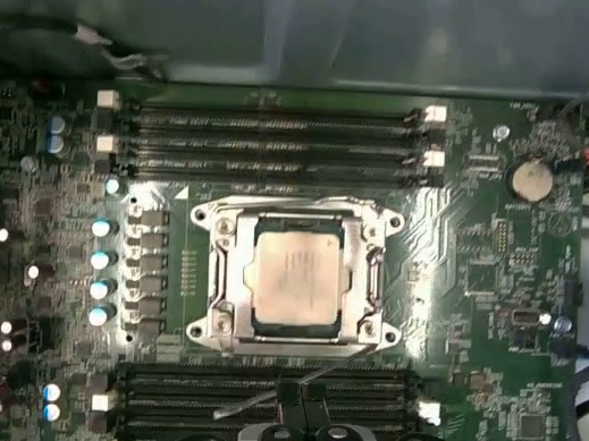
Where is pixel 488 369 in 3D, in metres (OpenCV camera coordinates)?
(0.096, 0.074, 0.226)

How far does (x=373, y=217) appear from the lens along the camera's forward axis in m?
0.219

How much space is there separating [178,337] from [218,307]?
2.5cm

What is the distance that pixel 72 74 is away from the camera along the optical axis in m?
0.207

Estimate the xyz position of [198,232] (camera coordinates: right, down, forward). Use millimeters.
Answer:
(-46, 6, 214)

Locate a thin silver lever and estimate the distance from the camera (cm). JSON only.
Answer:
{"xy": [224, 413], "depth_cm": 20.4}

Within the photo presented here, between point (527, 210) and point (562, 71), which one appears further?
point (527, 210)

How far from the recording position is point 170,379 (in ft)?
0.685

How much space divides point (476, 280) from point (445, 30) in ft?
0.402

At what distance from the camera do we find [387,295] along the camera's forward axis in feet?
0.726

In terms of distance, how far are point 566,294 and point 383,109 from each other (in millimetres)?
130

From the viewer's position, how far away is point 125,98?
0.203 meters

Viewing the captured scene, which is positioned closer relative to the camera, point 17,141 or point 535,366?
point 17,141

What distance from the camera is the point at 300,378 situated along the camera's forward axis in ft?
0.701

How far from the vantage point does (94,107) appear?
8.30 inches

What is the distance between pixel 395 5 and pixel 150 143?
124 mm

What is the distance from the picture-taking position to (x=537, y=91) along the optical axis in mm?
223

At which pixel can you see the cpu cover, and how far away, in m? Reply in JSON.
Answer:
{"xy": [363, 282], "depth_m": 0.214}
